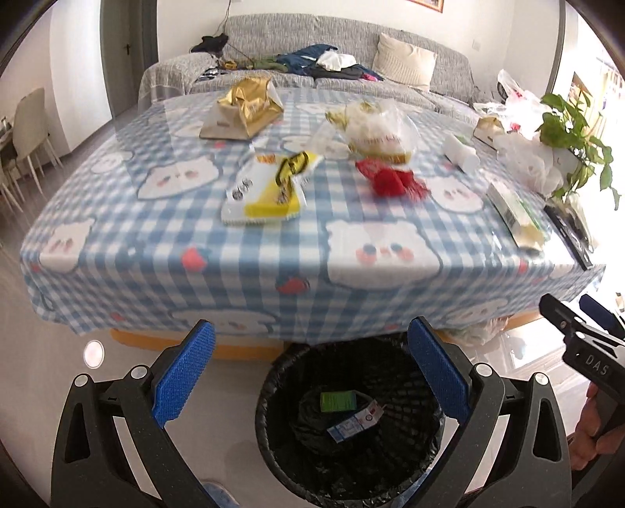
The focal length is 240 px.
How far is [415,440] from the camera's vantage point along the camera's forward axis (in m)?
0.277

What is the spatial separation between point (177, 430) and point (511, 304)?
750mm

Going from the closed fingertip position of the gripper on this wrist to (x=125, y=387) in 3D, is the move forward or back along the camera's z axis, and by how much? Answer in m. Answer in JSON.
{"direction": "back", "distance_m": 0.078}

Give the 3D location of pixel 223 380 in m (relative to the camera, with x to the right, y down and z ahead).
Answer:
(-0.214, 0.305, 0.511)

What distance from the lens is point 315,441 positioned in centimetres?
41.3

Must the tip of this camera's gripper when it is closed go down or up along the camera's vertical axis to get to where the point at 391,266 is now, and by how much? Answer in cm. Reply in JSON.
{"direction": "up", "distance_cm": 2.7}

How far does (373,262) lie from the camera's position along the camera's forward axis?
18.1 cm

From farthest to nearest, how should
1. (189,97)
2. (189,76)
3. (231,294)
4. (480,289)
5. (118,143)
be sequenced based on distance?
(189,76), (189,97), (118,143), (480,289), (231,294)

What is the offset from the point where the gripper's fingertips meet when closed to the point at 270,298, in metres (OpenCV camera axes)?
(-0.034, 0.001, 0.070)

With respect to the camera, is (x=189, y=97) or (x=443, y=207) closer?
(x=443, y=207)

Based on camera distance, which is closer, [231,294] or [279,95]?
[231,294]

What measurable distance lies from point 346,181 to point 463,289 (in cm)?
17.2

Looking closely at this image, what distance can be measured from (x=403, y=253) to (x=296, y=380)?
0.295 m

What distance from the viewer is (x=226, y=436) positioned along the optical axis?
424 mm

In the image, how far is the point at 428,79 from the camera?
1190 millimetres

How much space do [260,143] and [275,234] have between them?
173 mm

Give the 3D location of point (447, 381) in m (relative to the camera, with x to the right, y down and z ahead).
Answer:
(0.049, 0.045, 0.068)

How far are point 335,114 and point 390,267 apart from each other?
183mm

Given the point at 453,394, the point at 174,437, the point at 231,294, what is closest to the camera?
the point at 453,394

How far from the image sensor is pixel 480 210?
25.0 cm

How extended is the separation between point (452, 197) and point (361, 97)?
0.461 m

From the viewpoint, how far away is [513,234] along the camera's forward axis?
226 mm

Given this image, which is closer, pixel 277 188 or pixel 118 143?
pixel 277 188

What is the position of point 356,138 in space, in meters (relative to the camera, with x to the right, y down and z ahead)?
(0.052, -0.134, 0.247)

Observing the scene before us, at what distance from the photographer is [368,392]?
46.2 centimetres

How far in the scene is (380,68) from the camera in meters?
1.187

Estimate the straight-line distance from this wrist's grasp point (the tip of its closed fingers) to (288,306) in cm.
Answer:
8.6
